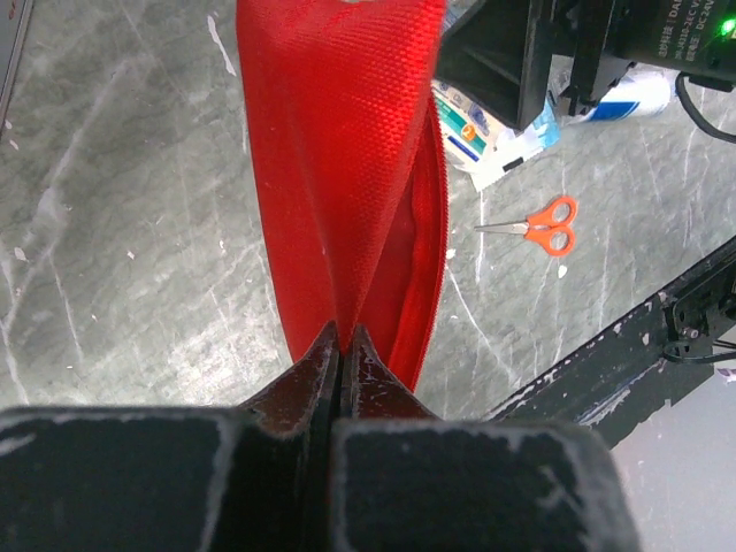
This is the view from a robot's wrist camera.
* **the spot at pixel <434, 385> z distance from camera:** 13 inches
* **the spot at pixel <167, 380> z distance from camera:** 10 inches
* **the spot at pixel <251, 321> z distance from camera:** 11 inches
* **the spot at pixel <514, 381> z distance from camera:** 14 inches
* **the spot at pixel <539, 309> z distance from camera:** 14 inches
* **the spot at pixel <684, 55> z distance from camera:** 7 inches
